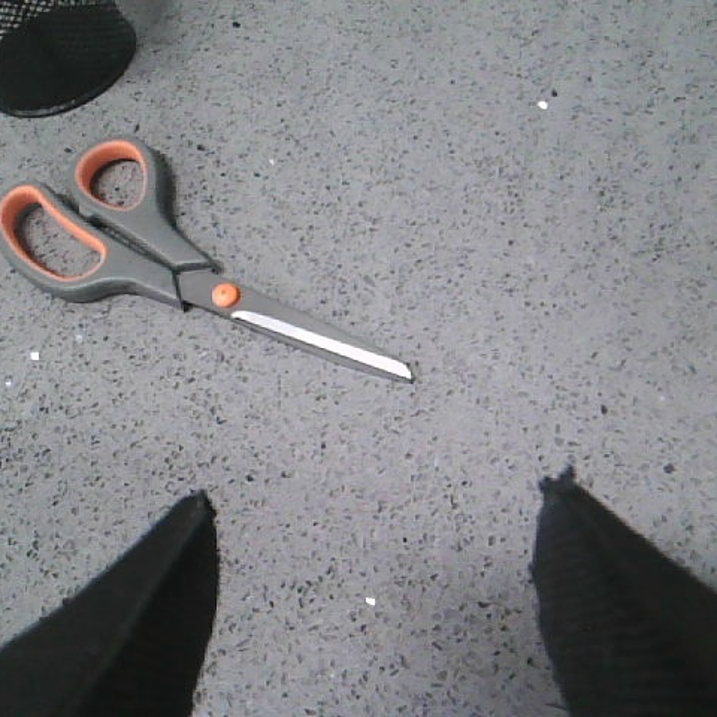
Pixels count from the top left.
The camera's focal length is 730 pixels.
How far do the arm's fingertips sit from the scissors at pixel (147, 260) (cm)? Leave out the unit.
21.3
